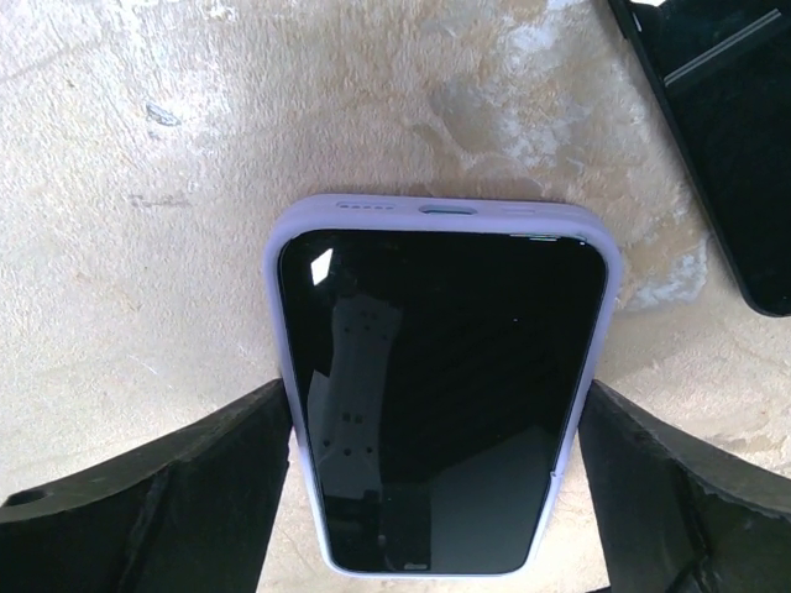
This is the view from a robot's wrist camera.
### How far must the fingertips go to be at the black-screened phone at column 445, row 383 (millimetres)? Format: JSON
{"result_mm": 20}

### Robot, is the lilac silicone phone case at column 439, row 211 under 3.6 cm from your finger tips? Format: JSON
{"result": false}

